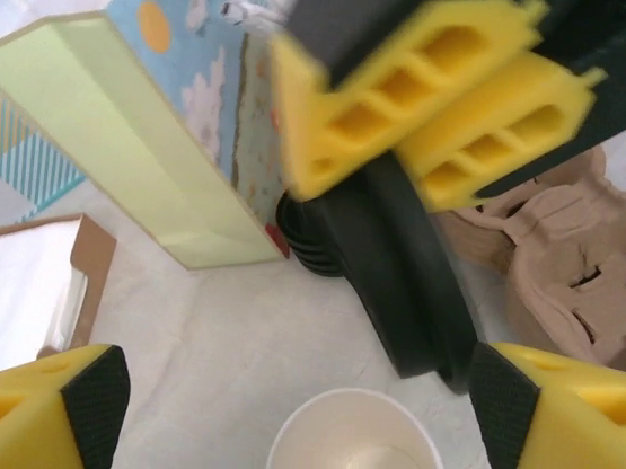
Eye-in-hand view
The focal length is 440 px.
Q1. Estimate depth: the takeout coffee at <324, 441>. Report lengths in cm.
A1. about 26.8 cm

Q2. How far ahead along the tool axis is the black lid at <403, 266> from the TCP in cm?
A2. about 1.8 cm

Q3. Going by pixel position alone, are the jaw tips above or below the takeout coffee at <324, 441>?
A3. above

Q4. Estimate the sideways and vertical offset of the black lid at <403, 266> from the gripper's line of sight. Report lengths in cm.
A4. 2.5 cm to the right / 1.3 cm up

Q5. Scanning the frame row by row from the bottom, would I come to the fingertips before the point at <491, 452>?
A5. no

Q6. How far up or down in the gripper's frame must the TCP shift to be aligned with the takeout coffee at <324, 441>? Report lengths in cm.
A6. 17.8 cm down

